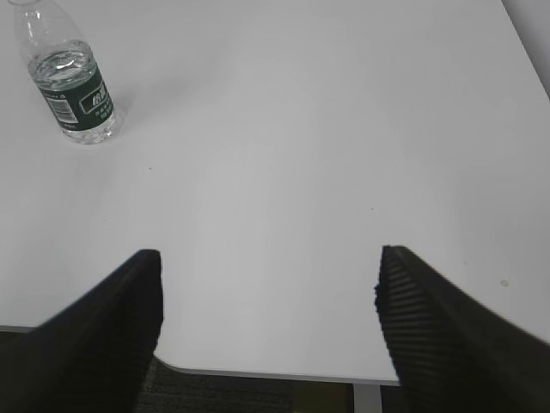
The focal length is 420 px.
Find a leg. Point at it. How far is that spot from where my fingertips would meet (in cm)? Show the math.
Where the fingertips would meet: at (273, 279), depth: about 12.1 cm
Leg: at (365, 398), depth: about 37.1 cm
Ahead = object depth - fingertip depth = 37.1 - 12.1 = 25.0 cm
Right of the fingertips: about 7.8 cm
Down from the fingertips: about 15.6 cm
Total distance = sqrt(ahead^2 + right^2 + down^2) = sqrt(25.0^2 + 7.8^2 + 15.6^2) = 30.5 cm
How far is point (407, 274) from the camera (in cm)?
9.9
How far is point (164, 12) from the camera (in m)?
0.598
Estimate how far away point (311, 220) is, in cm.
40.1
